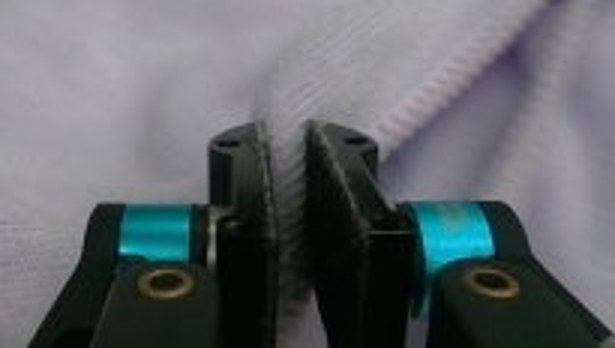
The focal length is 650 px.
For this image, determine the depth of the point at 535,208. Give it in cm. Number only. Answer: 18.4
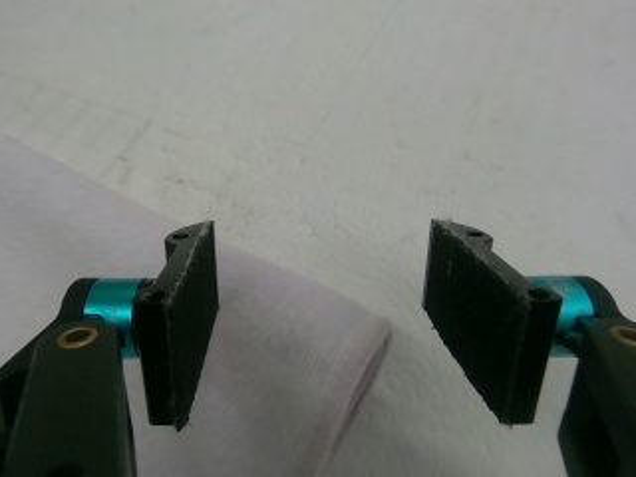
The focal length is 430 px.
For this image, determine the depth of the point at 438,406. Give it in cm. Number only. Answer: 12.1
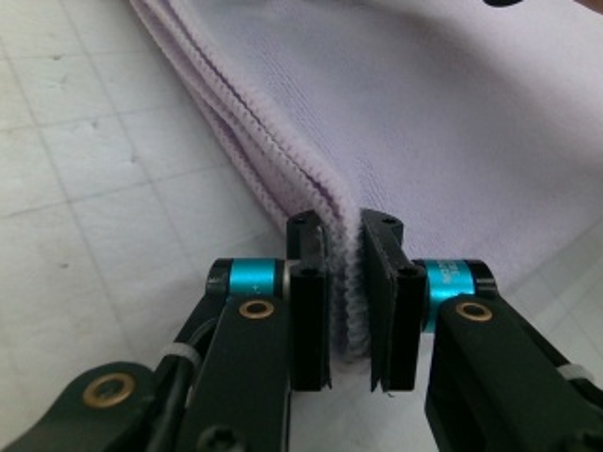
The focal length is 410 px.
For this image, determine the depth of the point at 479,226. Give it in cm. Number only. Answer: 14.5
